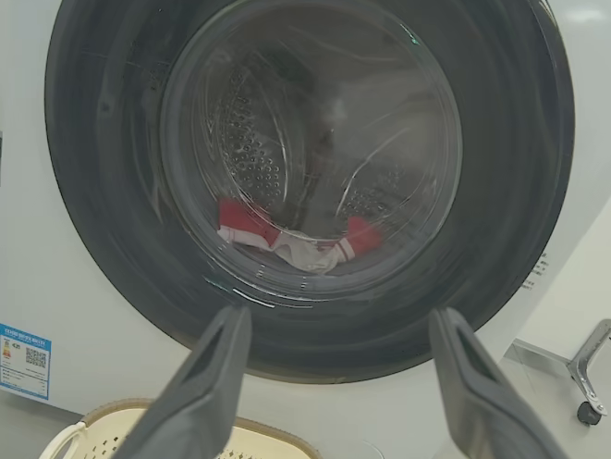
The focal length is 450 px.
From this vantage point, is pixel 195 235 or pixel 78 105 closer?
pixel 78 105

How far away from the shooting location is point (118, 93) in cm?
43.4

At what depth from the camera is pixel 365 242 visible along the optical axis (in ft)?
1.724

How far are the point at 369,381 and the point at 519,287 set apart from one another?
0.216 m

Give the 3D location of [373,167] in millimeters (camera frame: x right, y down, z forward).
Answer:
(75, -67, 502)

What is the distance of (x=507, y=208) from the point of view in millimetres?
409

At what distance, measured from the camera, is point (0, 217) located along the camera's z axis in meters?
0.507

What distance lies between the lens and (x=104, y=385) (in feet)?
1.887

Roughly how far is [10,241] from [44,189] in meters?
0.082

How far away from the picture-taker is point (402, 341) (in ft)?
1.517

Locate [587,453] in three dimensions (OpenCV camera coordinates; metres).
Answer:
(0.656, 0.522, 0.947)

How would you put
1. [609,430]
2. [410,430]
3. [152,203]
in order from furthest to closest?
1. [609,430]
2. [410,430]
3. [152,203]

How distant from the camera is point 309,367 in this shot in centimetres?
48.1

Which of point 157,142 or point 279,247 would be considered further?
point 279,247

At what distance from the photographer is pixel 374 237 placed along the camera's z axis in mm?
517

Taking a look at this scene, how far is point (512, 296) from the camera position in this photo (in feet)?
1.399

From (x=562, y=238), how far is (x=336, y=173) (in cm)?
24.9

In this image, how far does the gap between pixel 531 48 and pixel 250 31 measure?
0.249 metres

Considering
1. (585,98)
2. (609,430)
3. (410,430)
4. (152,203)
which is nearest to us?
(585,98)

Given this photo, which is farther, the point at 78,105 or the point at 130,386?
the point at 130,386

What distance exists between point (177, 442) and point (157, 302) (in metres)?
0.427

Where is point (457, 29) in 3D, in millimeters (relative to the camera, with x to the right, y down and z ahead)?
(123, -163, 375)

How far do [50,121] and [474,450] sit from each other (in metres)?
0.462
